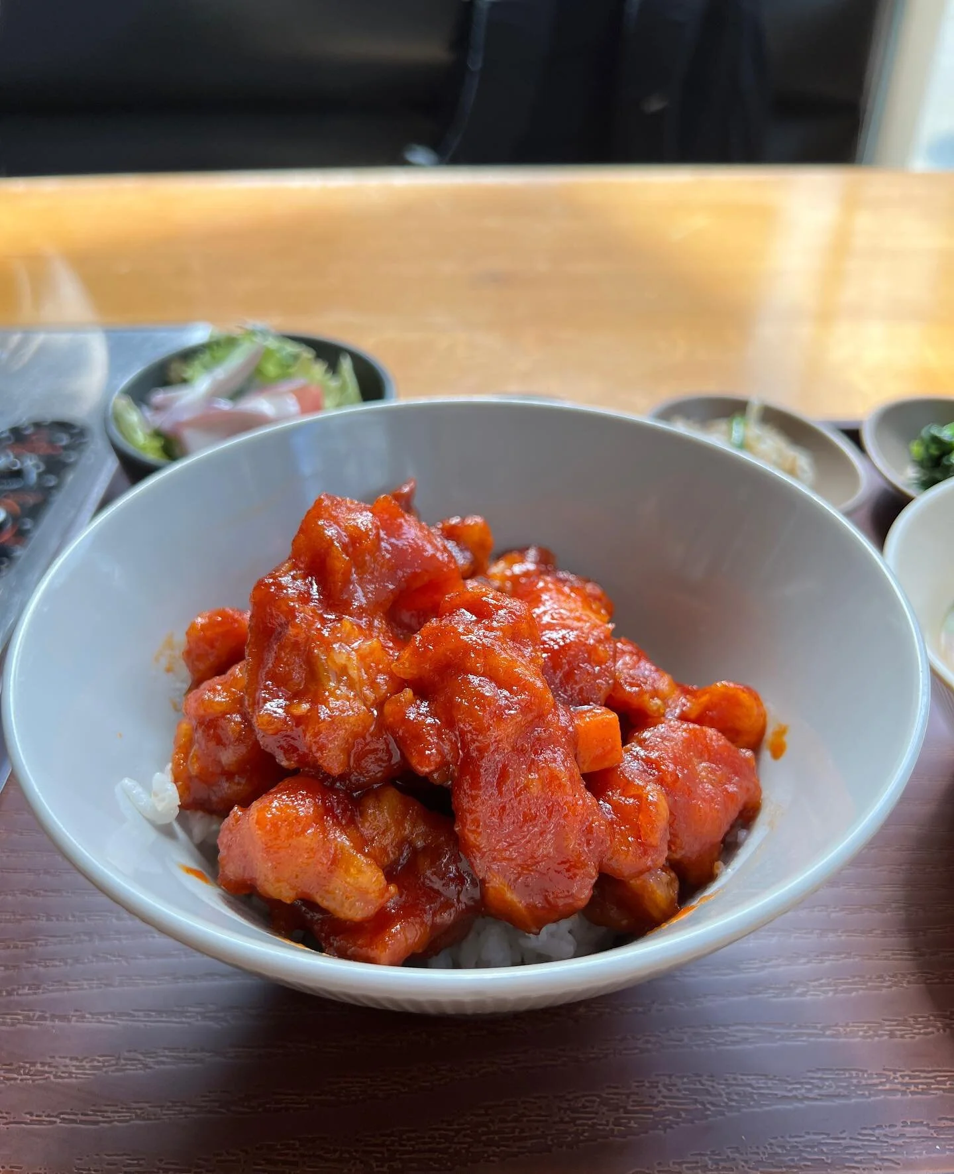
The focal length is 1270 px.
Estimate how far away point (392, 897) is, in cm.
26.6
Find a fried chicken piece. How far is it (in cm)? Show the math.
Pixel: (502, 755)
Opposite edges: (448, 598), (556, 919)
Size in the image = sqrt((556 - 448)^2 + (919 - 598)^2) = 339 px
True size ≈ 7.0 cm
Distance from the camera = focal length * true size / size in the image = 1270 * 7.0 / 339 = 26.2 cm
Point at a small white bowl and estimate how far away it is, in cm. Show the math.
Pixel: (797, 429)
Opposite edges: (666, 400), (862, 476)
Size in the image = sqrt((862 - 666)^2 + (476 - 400)^2) = 210 px
True size ≈ 7.3 cm
Distance from the camera = focal length * true size / size in the image = 1270 * 7.3 / 210 = 44.1 cm
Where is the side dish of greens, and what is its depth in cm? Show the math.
Pixel: (232, 392)
Opposite edges: (118, 425), (350, 359)
Size in the image = sqrt((350 - 118)^2 + (425 - 359)^2) = 241 px
True size ≈ 8.6 cm
Distance from the camera = focal length * true size / size in the image = 1270 * 8.6 / 241 = 45.3 cm
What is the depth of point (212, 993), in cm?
28.3
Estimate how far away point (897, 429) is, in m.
0.445
